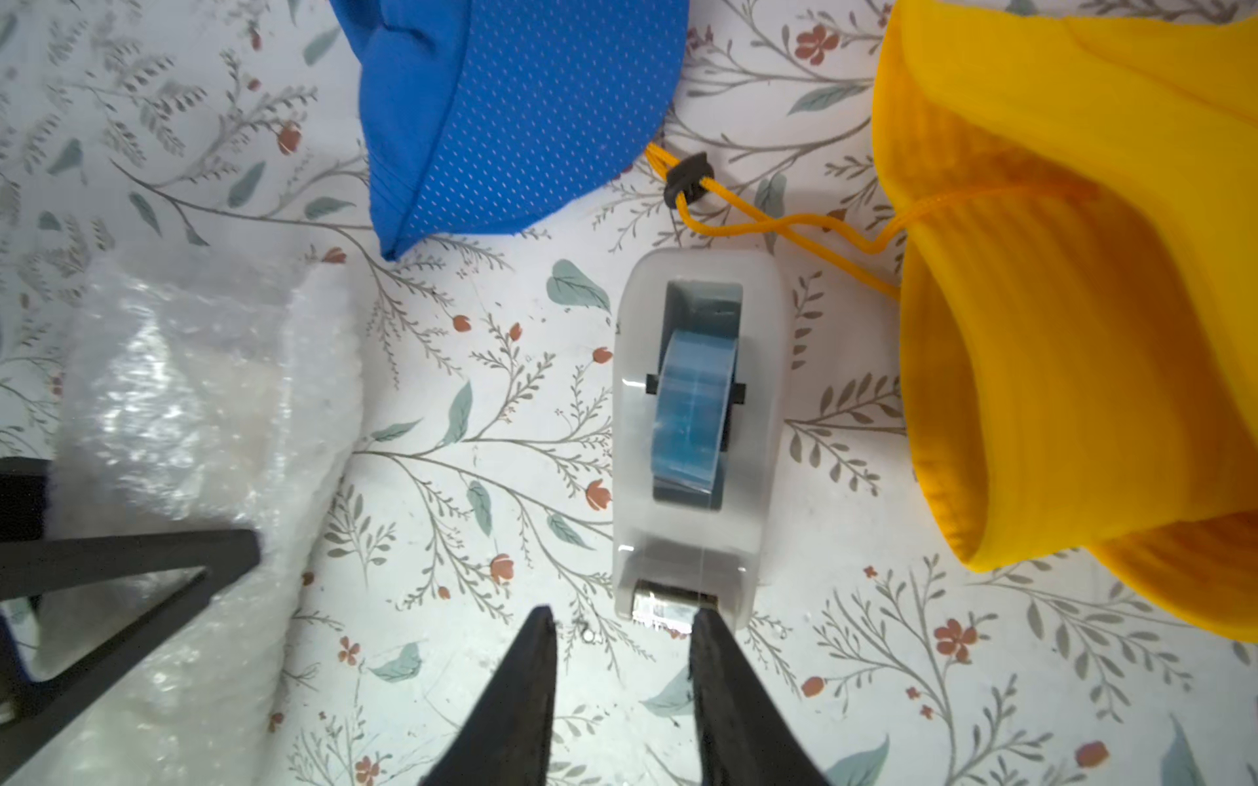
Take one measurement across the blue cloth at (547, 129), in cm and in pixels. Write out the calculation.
Actual size: about 12.1 cm
Edges: (363, 129), (656, 129)
Size in pixels = 656 - 363 = 293 px
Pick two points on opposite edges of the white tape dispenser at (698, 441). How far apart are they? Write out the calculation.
Actual size: about 5.1 cm
Edges: (614, 439), (778, 444)
Size in pixels = sqrt((778 - 614)^2 + (444 - 439)^2) = 164 px
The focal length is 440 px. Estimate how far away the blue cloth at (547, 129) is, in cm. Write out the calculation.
Distance = focal length * actual size / size in pixels = 440 * 12.1 / 293 = 18.2 cm
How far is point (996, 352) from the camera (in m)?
0.105
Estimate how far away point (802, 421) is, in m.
0.170
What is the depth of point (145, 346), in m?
0.137
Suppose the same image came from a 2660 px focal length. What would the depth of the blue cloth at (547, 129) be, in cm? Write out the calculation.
Distance = focal length * actual size / size in pixels = 2660 * 12.1 / 293 = 109.8 cm
